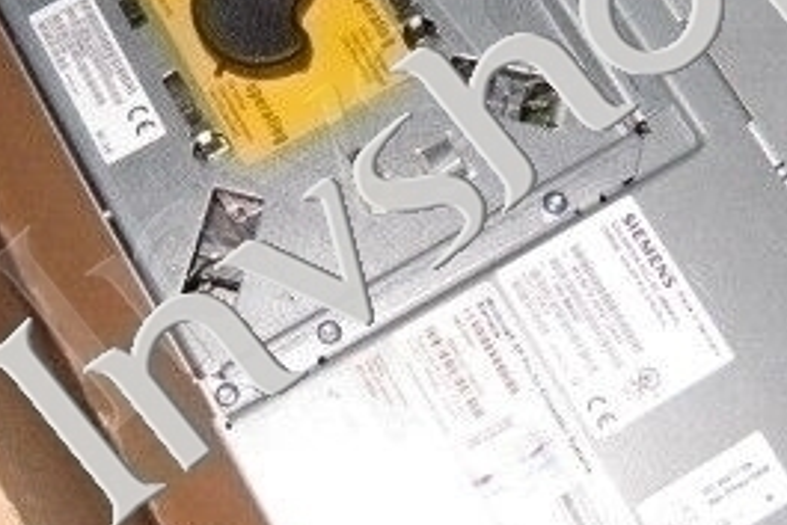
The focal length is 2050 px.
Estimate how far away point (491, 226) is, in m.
0.501
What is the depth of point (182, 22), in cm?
51.1
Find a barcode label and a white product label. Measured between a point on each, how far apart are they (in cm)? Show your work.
Barcode label: at (96, 75), depth ≈ 51.2 cm
White product label: at (500, 428), depth ≈ 48.9 cm
Gap across the image ≈ 13.1 cm
Depth gap = 51.2 − 48.9 = 2.3 cm
Distance = √(gap across the image² + depth gap²) = √(13.1² + 2.3²) = 13.3 cm
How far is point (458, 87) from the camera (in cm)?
50.0
